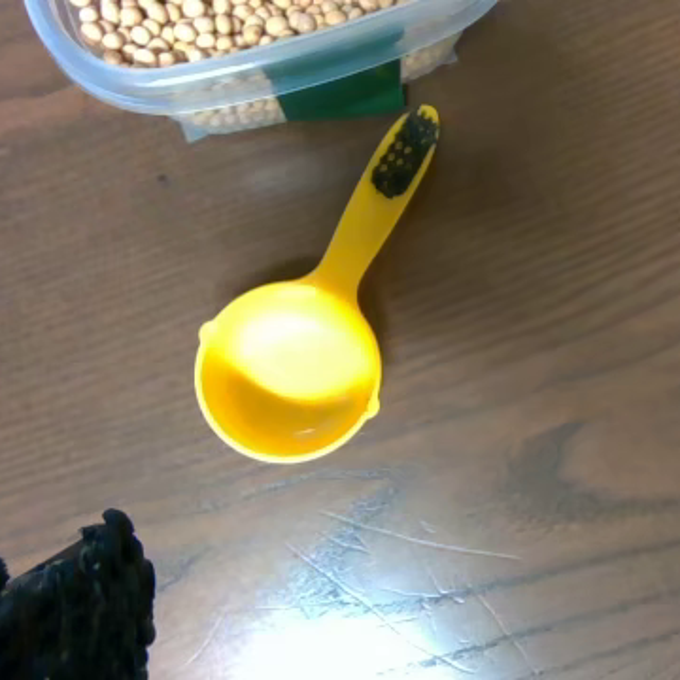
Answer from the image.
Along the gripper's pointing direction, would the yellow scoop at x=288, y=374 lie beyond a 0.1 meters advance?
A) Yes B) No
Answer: A
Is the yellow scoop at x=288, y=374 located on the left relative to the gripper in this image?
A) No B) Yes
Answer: B
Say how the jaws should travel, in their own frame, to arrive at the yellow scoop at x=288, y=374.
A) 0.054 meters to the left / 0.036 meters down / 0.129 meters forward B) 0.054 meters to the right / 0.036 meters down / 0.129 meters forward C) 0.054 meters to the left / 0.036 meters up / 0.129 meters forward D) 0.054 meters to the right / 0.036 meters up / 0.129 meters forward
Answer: A
